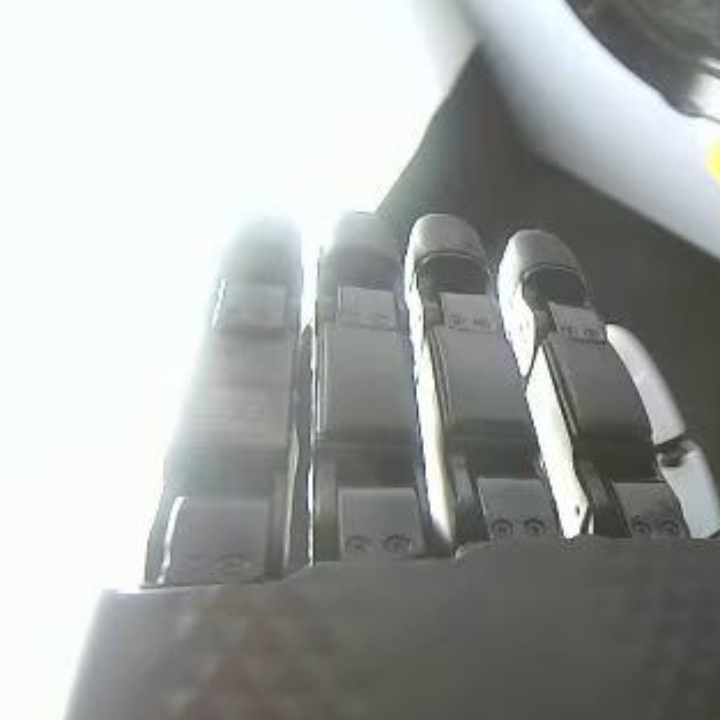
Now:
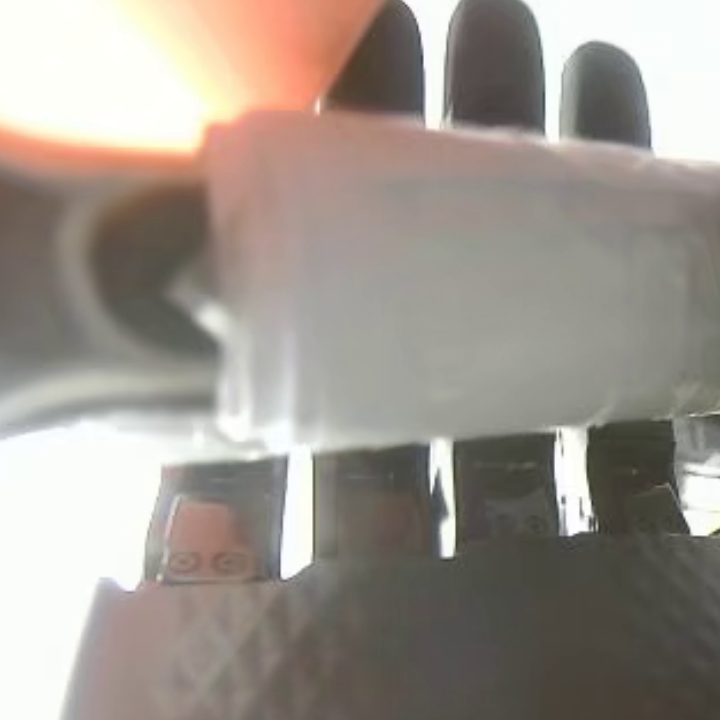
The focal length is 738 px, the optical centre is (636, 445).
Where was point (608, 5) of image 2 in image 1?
out of view
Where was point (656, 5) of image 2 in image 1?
out of view
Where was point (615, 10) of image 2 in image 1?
out of view
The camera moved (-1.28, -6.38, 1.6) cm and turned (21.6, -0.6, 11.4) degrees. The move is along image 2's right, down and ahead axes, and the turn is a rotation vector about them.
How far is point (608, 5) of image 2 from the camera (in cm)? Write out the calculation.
Match in image 1: out of view, so can't triangulate
Estimated depth ≈ 16.7 cm
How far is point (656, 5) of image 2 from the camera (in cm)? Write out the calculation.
Match in image 1: out of view, so can't triangulate
Estimated depth ≈ 16.3 cm
